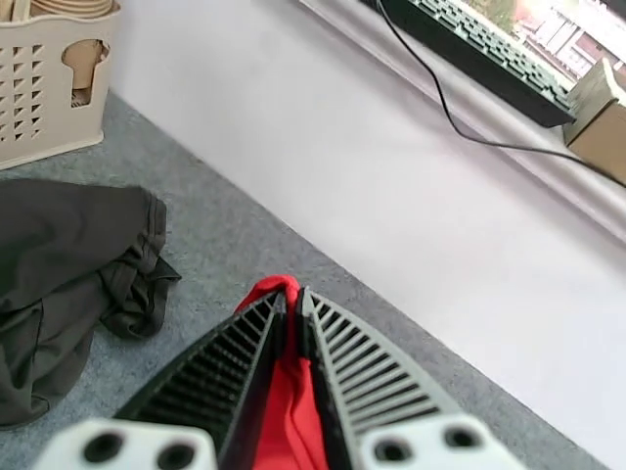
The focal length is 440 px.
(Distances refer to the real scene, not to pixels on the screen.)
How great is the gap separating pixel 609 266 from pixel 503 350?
0.502 ft

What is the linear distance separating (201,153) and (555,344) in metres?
0.467

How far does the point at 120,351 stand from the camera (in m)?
0.372

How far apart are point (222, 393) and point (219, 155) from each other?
0.490 metres

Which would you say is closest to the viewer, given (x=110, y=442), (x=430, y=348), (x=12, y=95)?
(x=110, y=442)

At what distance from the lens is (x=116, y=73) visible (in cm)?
55.7

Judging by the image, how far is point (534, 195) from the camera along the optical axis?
1.353 ft

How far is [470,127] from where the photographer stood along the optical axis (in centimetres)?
38.1

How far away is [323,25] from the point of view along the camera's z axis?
41.8 cm

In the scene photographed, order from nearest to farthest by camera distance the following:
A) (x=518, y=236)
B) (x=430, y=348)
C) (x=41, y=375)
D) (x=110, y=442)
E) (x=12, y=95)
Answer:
(x=110, y=442), (x=41, y=375), (x=12, y=95), (x=518, y=236), (x=430, y=348)

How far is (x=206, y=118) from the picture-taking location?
53.2cm

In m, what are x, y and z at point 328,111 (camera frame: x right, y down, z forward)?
(0.016, -0.130, 0.461)

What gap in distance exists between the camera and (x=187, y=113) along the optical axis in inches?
21.29

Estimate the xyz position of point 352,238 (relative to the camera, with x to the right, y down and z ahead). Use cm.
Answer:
(4.8, 0.3, 52.7)

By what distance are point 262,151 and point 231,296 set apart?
176mm

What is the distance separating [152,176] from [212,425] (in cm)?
47.2

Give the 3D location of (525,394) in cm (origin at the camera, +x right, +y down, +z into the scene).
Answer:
(25.4, 18.8, 52.9)

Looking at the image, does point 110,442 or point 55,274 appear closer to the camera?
point 110,442

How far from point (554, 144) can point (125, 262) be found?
0.365 metres

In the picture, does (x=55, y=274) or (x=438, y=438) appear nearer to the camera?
(x=438, y=438)

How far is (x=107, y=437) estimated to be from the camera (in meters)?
0.073

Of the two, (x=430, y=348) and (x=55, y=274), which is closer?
(x=55, y=274)

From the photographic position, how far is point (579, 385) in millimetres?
493
